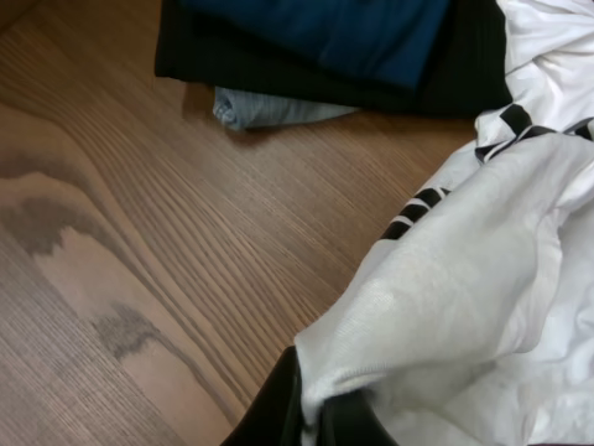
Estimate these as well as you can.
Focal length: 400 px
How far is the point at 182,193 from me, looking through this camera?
37.4 centimetres
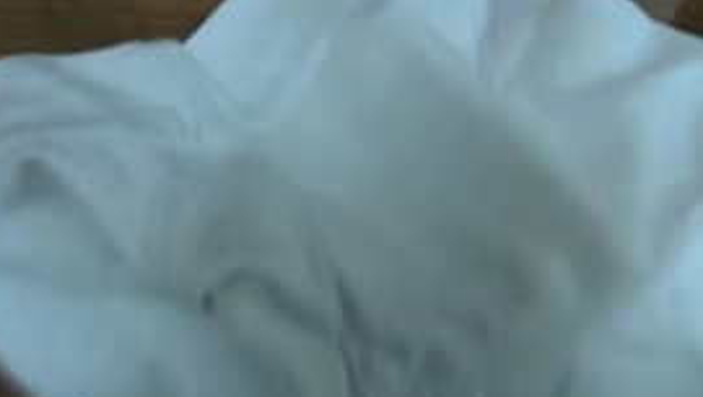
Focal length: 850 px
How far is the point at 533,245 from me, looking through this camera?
17.1 centimetres
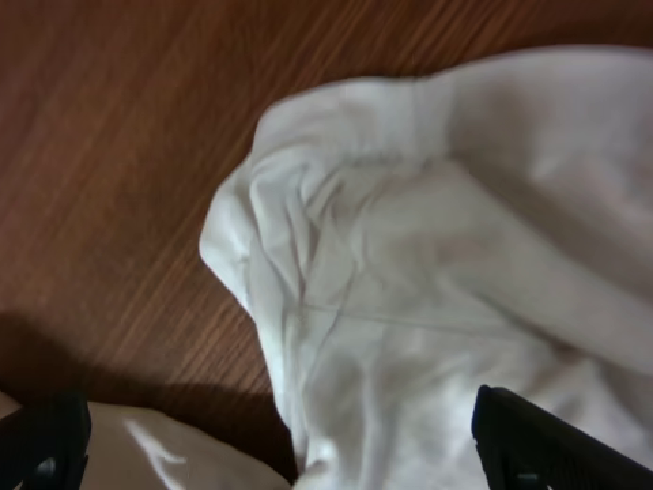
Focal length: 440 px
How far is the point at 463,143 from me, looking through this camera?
12.8 centimetres
